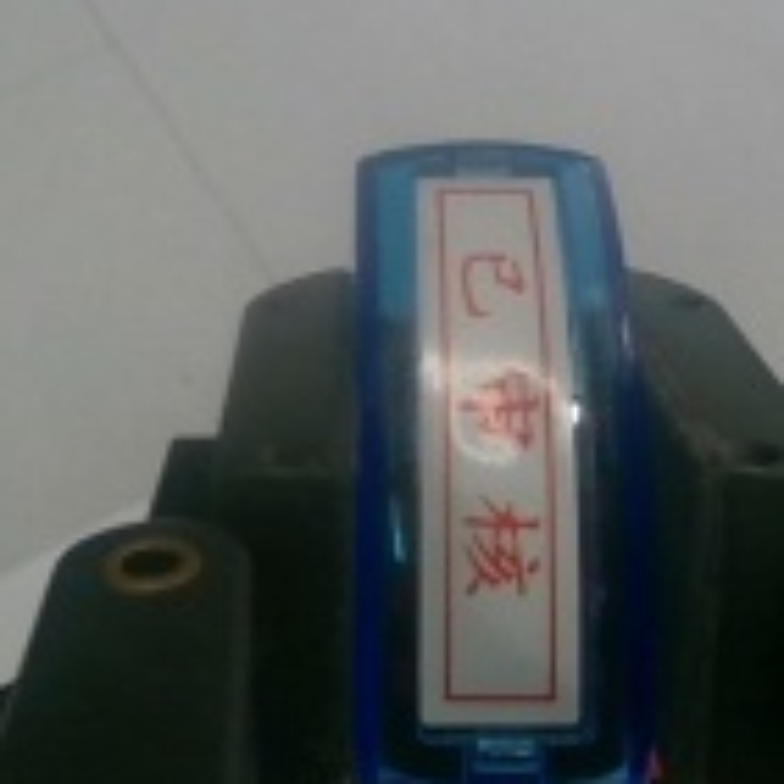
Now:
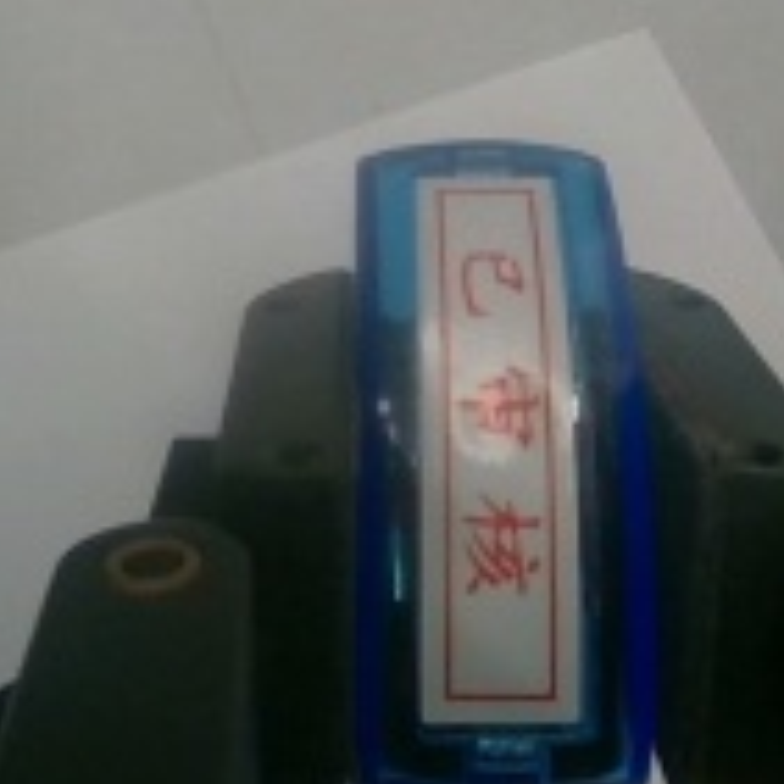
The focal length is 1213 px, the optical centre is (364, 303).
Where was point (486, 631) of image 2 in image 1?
moved
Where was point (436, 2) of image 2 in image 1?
out of view
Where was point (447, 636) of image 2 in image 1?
moved
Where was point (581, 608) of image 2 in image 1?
on the gripper
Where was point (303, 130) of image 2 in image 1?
out of view
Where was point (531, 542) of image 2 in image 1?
moved
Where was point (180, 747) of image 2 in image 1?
on the gripper
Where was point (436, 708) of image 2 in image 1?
on the gripper
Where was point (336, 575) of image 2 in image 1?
on the gripper
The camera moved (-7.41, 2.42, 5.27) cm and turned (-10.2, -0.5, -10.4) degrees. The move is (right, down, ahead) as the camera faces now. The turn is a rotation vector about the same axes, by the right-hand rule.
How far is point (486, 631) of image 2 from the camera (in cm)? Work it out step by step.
Same point in image 1: it moved, so can't triangulate
Depth by eye ≈ 7.3 cm
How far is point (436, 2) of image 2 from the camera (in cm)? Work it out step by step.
Same point in image 1: out of view, so can't triangulate
Depth by eye ≈ 15.9 cm
